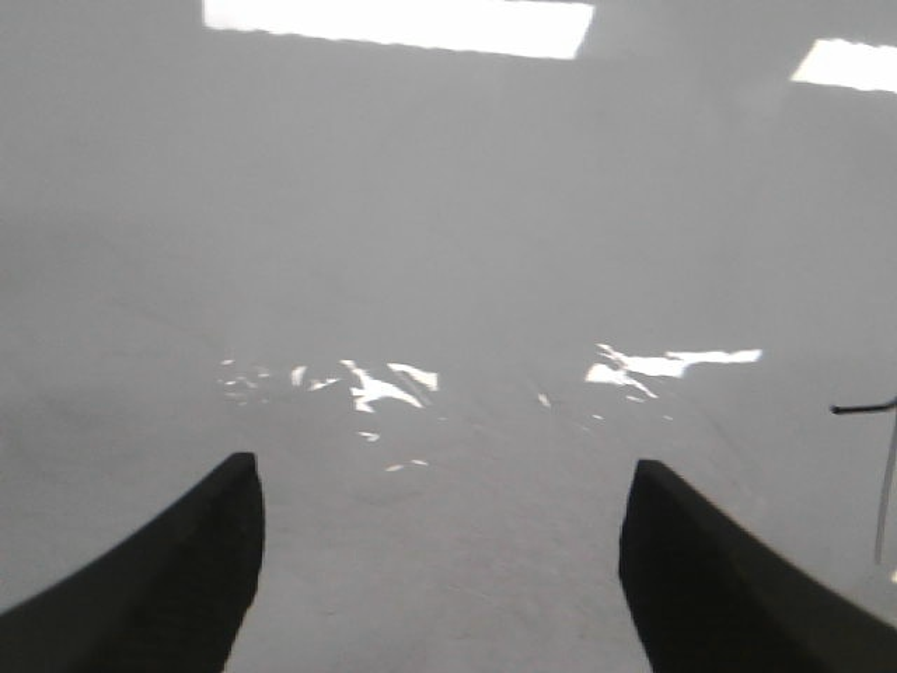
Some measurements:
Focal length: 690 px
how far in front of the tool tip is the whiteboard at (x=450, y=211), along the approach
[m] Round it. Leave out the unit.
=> 0.14
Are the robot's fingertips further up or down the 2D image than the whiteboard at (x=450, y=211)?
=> Down.
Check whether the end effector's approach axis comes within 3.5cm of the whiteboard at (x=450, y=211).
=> Yes.
